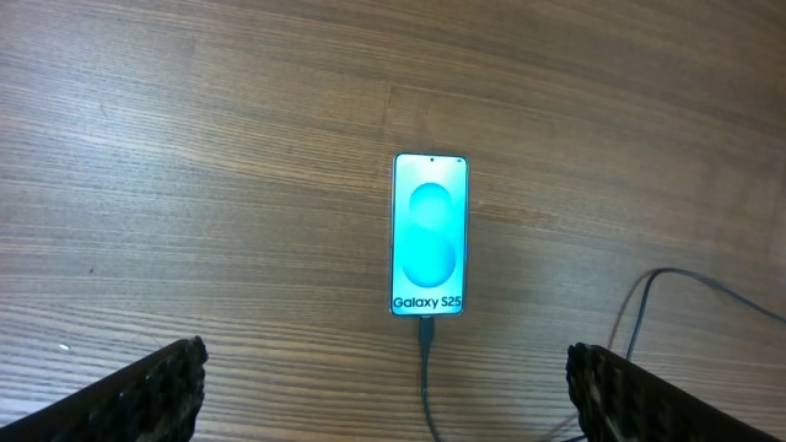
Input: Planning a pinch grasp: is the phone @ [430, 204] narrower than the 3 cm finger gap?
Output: no
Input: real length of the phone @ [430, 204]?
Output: 5.6 in
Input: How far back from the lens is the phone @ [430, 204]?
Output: 14.1 in
